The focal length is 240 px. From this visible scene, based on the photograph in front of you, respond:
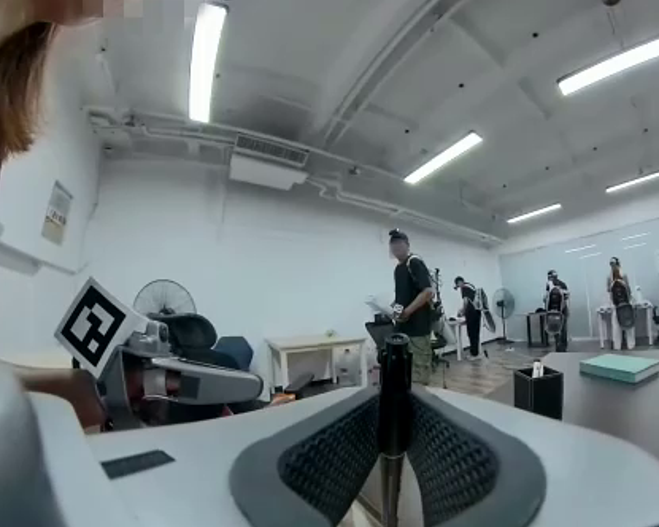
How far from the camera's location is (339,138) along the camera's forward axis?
122.28 inches

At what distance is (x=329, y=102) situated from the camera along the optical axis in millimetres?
2465

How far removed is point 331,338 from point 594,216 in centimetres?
565.7

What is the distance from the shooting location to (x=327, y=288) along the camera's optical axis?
3.64 m

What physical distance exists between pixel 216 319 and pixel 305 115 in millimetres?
2785

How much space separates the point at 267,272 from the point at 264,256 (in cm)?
22.2

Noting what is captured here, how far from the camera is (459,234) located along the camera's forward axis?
483.4 centimetres

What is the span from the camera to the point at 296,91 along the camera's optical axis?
97.47 inches

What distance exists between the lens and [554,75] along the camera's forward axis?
1.56m

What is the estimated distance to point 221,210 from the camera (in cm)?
329.3

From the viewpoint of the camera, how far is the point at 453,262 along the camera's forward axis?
465.1 cm

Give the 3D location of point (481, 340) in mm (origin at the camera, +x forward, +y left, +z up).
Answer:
(4576, -3392, -1807)

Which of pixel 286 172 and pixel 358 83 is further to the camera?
pixel 286 172

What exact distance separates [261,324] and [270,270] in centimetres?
73.2

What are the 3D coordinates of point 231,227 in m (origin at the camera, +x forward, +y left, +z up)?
(3.309, 1.348, 0.478)

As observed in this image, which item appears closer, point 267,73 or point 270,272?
point 267,73

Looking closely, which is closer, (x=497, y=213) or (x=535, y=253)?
(x=535, y=253)

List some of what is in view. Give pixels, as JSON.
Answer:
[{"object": "black marker", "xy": [394, 392]}]
